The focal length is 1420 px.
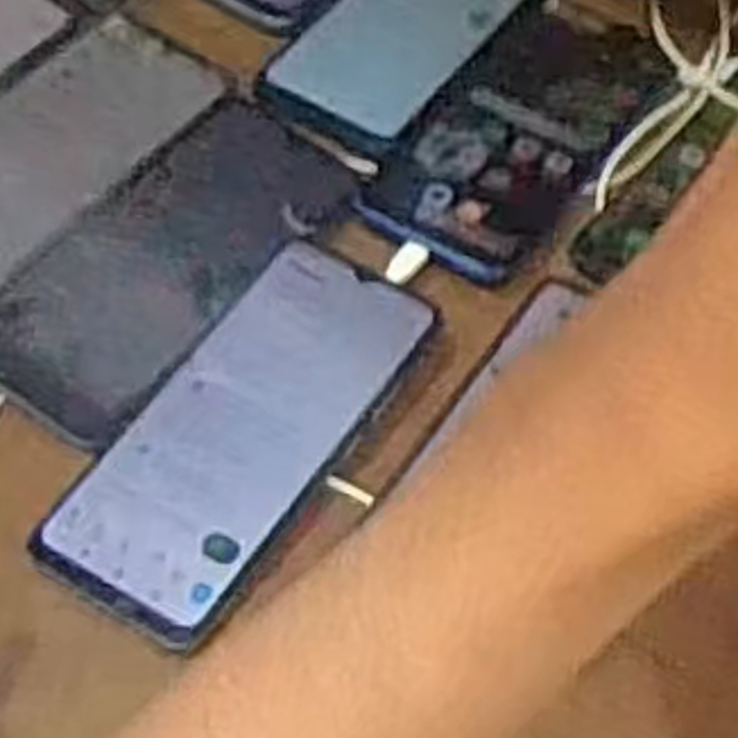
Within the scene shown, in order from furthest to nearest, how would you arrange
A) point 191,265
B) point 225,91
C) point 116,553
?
point 225,91 → point 191,265 → point 116,553

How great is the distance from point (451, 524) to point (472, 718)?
0.033 metres

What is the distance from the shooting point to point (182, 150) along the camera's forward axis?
0.613 metres

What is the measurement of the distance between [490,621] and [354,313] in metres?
0.346

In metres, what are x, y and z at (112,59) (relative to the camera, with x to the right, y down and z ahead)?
(-0.111, -0.134, 0.651)

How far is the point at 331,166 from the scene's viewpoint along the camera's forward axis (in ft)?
1.993

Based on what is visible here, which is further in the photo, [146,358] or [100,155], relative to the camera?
[100,155]

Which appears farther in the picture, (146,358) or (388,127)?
(388,127)

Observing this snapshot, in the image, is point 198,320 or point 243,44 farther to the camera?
point 243,44

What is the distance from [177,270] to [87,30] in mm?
156

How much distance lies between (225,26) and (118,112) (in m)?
0.071

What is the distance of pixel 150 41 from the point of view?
66.0 cm

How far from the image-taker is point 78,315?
564mm

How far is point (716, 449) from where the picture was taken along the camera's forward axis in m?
0.206

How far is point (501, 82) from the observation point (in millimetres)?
633

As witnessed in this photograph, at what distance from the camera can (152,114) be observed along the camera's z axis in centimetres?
62.5

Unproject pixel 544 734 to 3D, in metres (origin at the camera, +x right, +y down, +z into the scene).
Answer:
(0.058, 0.123, 0.465)

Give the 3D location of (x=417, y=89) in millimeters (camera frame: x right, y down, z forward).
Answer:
(22, -122, 635)

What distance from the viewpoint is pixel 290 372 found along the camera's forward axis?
1.774 ft

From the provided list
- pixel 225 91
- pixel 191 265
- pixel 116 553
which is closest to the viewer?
pixel 116 553

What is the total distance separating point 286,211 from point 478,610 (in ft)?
1.274

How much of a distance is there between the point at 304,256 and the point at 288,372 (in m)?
0.055

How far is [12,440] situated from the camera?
1.779 feet
